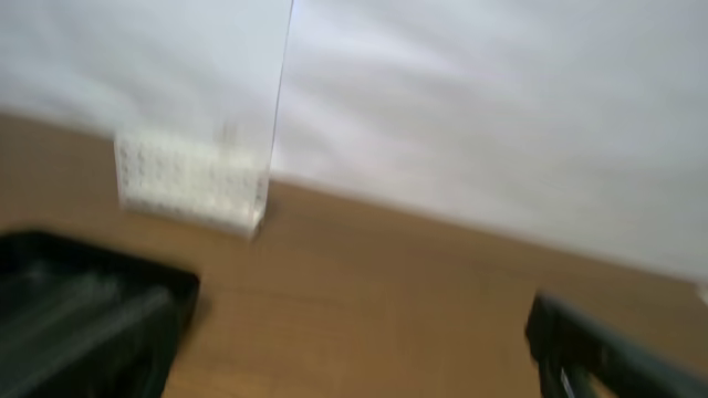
From the camera's viewpoint, the farther of the tray and the rack is the rack.
Measured in 3D, the distance from the tray at (111, 263) to the rack at (190, 181) is 14.8 centimetres.
The breadth of the rack is about 10.5 centimetres.
Measured along its longest side, the rack is about 19.5 centimetres.
